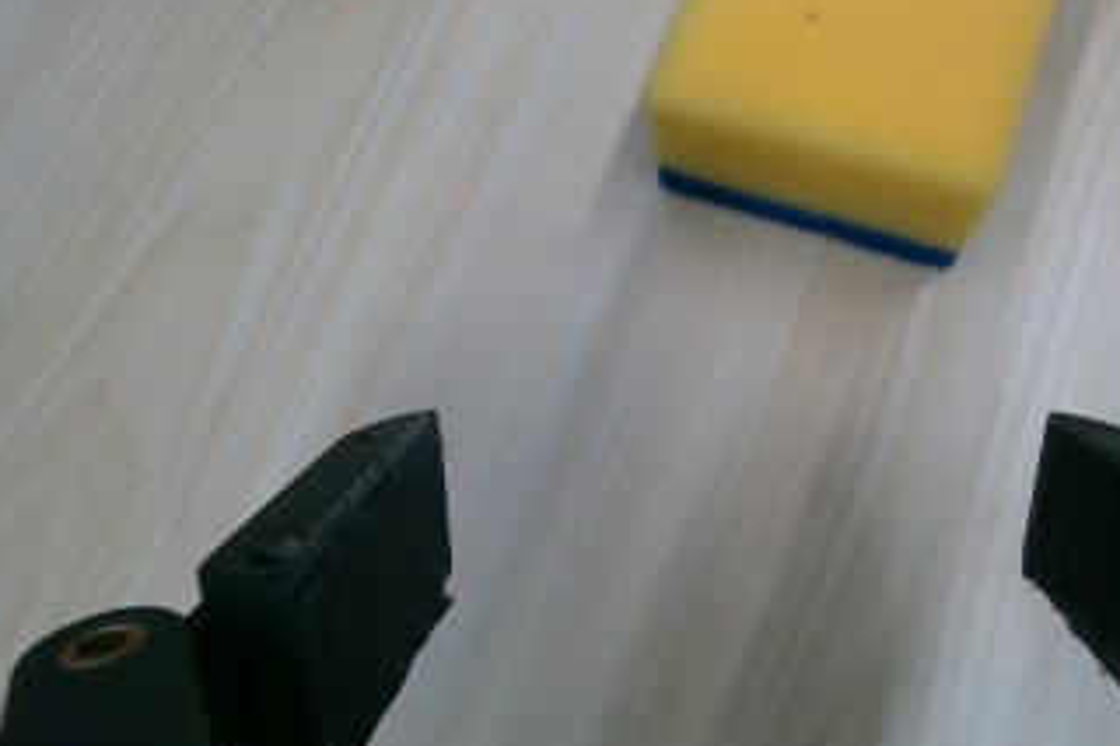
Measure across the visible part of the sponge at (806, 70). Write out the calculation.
Real span ≈ 6.7 cm
Edges: (671, 30), (1013, 133)
Apparent span = √((1013 - 671)² + (133 - 30)²) = 357 px
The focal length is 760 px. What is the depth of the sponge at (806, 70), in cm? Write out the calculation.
Depth = focal length · real span / apparent span = 760 · 6.7 / 357 = 14.3 cm
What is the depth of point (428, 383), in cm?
17.3
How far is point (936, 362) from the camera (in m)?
0.164
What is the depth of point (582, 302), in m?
0.174
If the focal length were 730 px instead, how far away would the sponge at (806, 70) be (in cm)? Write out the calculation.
Depth = focal length · real span / apparent span = 730 · 6.7 / 357 = 13.7 cm
